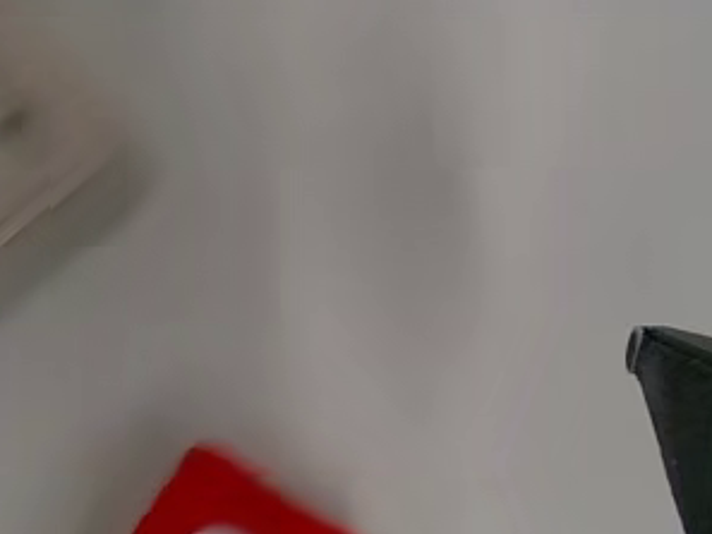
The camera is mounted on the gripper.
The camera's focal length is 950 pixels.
> Tell me the distance from the viewpoint to point <375, 523>.
Depth: 14.6 cm.
> Judge whether point <279, 508> lies more than 24 cm away from the camera.
No
> Who's closer to the camera, point <224, 408> or point <507, 144>?
Point <224, 408> is nearer.
> Quick one: depth of point <406, 377>?
Close to 15.5 cm.
> Report the depth value at point <257, 216>.
Close to 15.8 cm.
> Camera-to-point <207, 176> range?
I'd say 15.8 cm.
